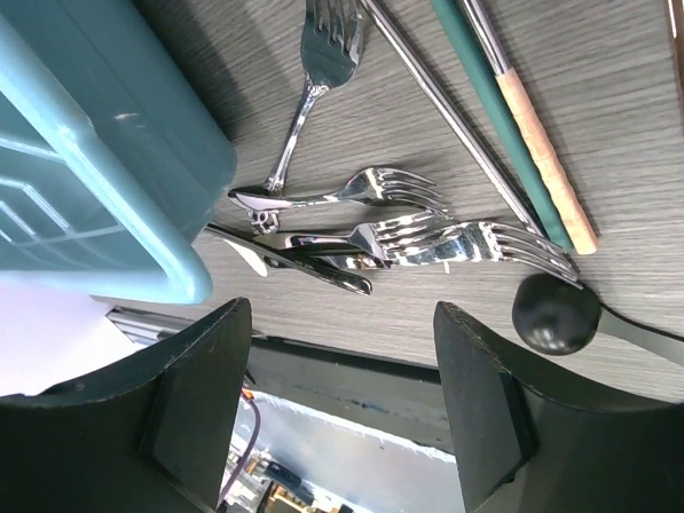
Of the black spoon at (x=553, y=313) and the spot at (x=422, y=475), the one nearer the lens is the black spoon at (x=553, y=313).
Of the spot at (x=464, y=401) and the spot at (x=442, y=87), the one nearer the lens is the spot at (x=464, y=401).
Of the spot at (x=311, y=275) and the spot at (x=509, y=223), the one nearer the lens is the spot at (x=509, y=223).
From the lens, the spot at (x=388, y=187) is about 215 mm away.
